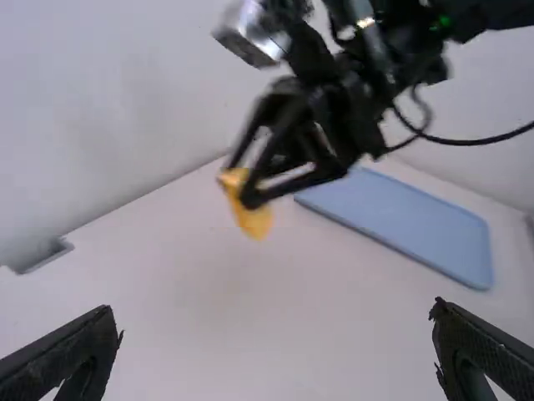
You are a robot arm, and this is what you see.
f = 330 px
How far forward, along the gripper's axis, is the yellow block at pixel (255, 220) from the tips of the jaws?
Still 14.6 centimetres.

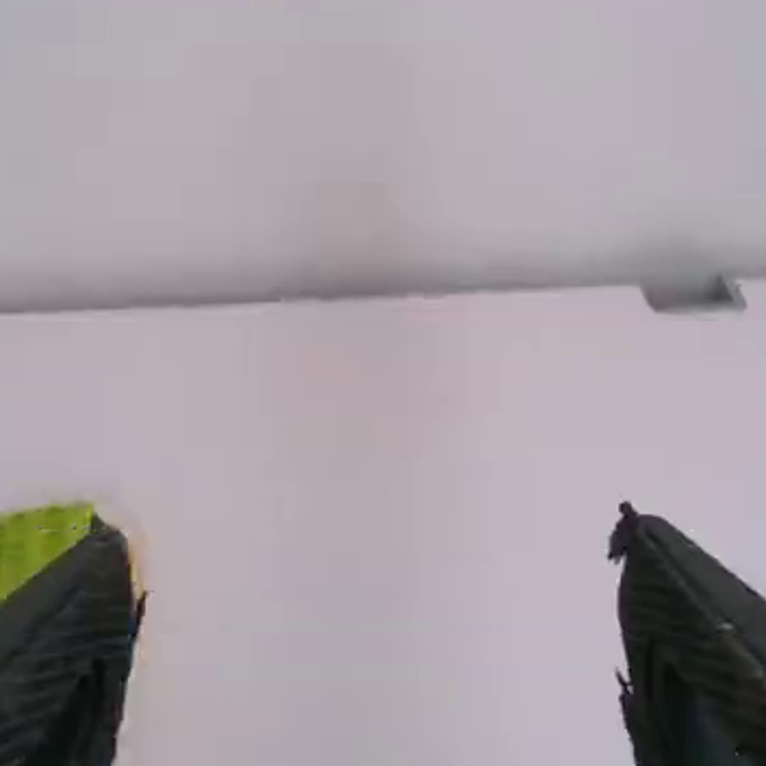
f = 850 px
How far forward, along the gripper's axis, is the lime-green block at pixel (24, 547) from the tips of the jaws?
Still 22.8 centimetres.

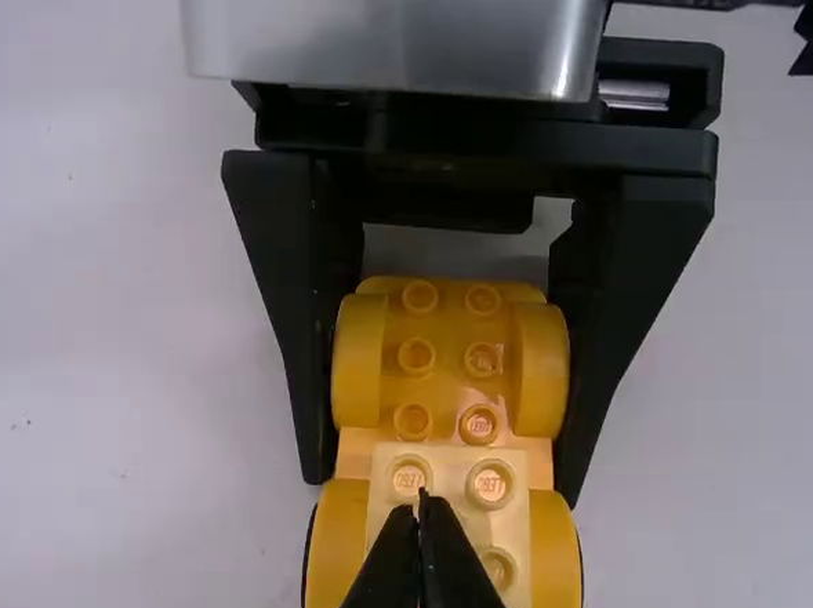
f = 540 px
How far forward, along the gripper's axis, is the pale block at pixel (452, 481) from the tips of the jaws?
Still 1.6 centimetres.

